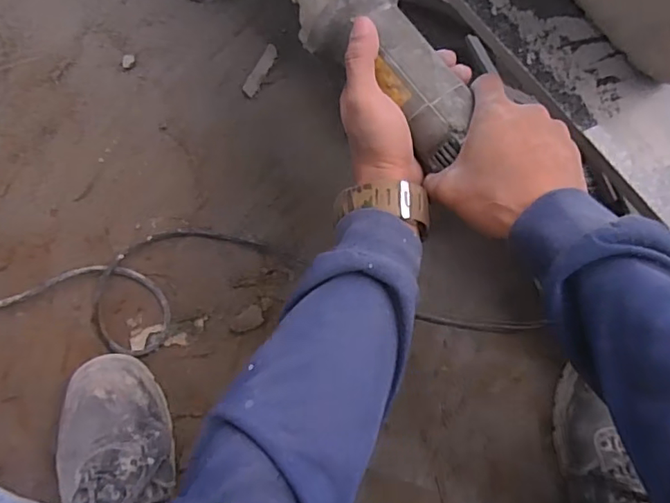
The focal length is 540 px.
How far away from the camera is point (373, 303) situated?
0.337 m

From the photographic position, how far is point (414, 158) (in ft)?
1.269

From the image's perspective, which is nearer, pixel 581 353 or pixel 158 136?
pixel 581 353

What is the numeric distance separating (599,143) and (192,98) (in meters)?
0.438

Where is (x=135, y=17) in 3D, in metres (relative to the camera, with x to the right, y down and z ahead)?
(-0.240, -0.282, 0.624)

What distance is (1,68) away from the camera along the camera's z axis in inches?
23.78

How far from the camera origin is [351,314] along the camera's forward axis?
0.329m

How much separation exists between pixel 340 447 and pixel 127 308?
380mm

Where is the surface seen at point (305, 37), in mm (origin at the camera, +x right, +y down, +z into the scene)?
(-22, -160, 389)

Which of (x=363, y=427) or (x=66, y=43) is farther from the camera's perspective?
(x=66, y=43)

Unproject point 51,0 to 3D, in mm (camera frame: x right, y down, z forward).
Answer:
(-336, -298, 614)

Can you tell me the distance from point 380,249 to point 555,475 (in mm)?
434

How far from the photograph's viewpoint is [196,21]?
631 millimetres

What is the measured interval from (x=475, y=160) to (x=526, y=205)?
4.5 cm

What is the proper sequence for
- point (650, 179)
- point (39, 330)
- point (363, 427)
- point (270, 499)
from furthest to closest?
1. point (39, 330)
2. point (650, 179)
3. point (363, 427)
4. point (270, 499)

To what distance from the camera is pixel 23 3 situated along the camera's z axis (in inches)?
24.05

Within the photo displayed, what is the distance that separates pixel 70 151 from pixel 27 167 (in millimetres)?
50

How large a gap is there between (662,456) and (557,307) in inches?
3.15

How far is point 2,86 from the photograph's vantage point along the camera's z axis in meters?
0.605

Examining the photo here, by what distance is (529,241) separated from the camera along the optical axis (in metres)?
0.307

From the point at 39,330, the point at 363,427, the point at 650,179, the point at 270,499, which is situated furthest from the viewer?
the point at 39,330

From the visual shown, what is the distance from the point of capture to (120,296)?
60.4 cm

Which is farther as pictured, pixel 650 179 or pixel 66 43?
pixel 66 43
